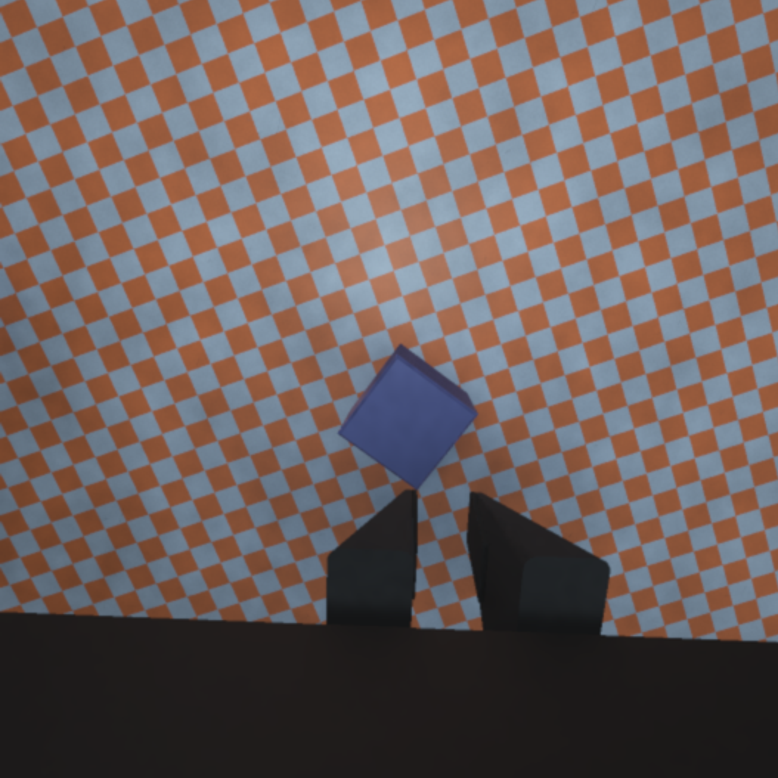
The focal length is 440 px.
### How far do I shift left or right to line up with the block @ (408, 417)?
11 millimeters left

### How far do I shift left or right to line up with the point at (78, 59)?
180 millimeters left

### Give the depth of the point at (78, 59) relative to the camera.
228 millimeters

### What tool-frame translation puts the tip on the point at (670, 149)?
127 millimeters right / 128 millimeters up / 140 millimeters forward

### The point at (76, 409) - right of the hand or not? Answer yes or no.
No

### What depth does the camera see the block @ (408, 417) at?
208 millimeters

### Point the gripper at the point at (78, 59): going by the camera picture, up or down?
Up

